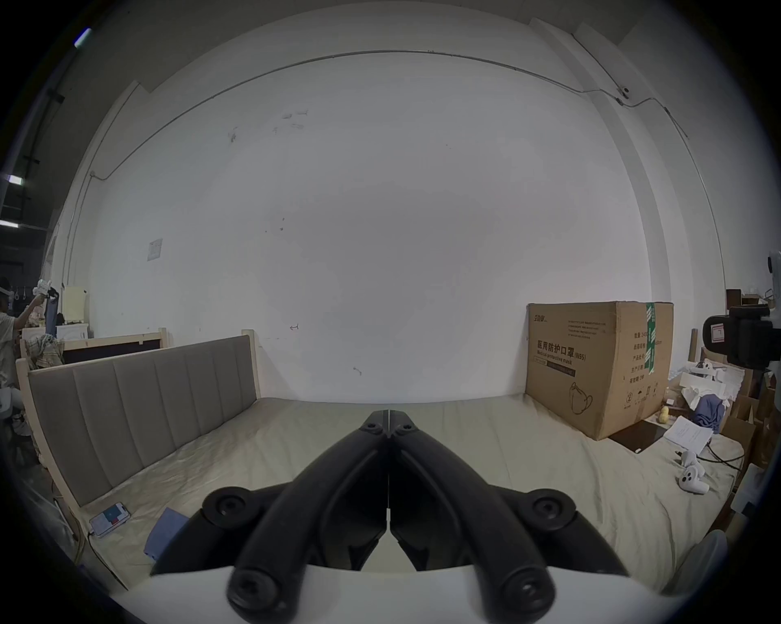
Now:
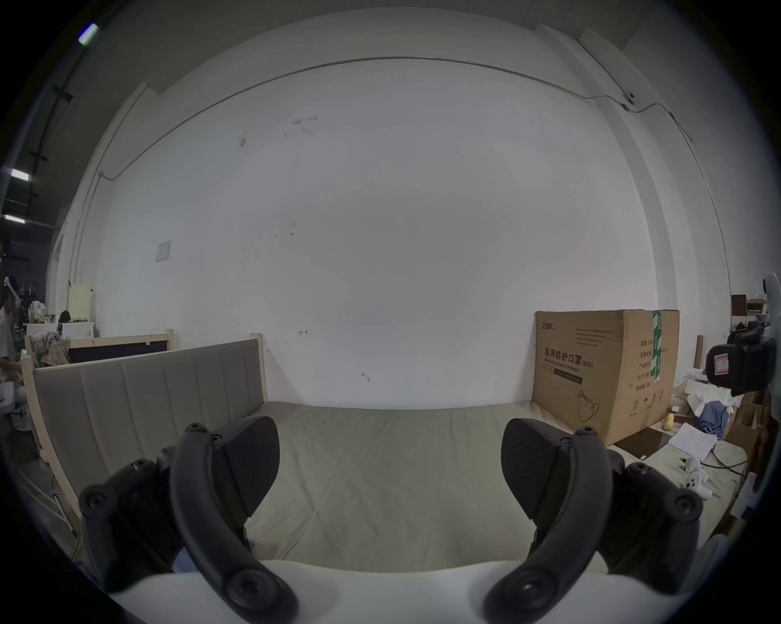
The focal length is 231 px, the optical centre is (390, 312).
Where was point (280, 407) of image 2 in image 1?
[273, 403]
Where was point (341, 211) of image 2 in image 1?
[331, 204]
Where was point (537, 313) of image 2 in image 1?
[529, 306]
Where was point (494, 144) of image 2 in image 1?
[485, 136]
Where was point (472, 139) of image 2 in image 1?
[463, 131]
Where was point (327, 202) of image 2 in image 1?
[317, 196]
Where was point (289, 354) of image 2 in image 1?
[281, 350]
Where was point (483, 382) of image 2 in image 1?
[475, 375]
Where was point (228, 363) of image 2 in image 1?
[220, 360]
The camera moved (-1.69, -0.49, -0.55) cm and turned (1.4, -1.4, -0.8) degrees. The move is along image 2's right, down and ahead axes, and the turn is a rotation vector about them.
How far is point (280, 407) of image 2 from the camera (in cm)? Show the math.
In image 1: (273, 403)
Lens distortion: too large to triangulate
Depth ≈ 105.6 cm
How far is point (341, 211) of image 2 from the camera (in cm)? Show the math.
In image 1: (331, 204)
Lens distortion: too large to triangulate
Depth ≈ 116.2 cm
